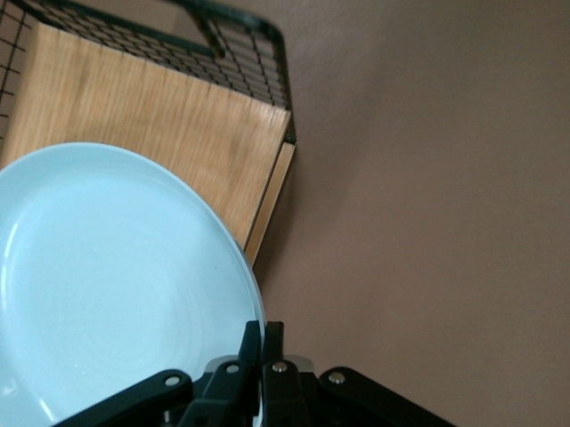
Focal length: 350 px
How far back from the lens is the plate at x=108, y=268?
approx. 0.180 m
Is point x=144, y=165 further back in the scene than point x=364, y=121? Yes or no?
no
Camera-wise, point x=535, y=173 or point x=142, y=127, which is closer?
point x=142, y=127
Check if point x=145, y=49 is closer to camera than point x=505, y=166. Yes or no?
yes
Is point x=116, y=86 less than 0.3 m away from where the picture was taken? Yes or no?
yes
